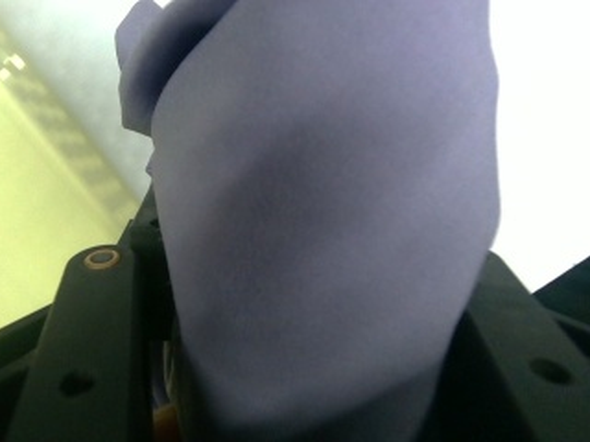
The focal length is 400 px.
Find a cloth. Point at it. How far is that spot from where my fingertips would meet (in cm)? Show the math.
Where the fingertips would meet: pixel (261, 203), depth ≈ 10.8 cm
Cloth: pixel (323, 212), depth ≈ 5.8 cm
Forward = object depth - fingertip depth = 5.8 - 10.8 = -5.0 cm
Right of the fingertips ≈ 0.7 cm
Down from the fingertips ≈ 0.3 cm
Total distance = sqrt(forward^2 + right^2 + down^2) = sqrt((-5.0)^2 + 0.7^2 + 0.3^2) = 5.1 cm
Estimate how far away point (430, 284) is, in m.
0.06
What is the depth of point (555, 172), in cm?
25.4
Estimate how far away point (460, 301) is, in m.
0.06
